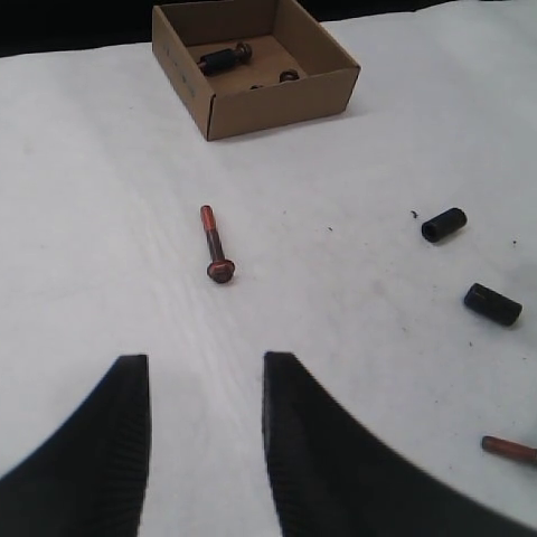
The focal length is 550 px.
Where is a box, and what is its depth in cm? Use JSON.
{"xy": [282, 106], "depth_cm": 49.6}
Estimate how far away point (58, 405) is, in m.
0.325
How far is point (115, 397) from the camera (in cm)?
9.5
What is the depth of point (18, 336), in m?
0.352
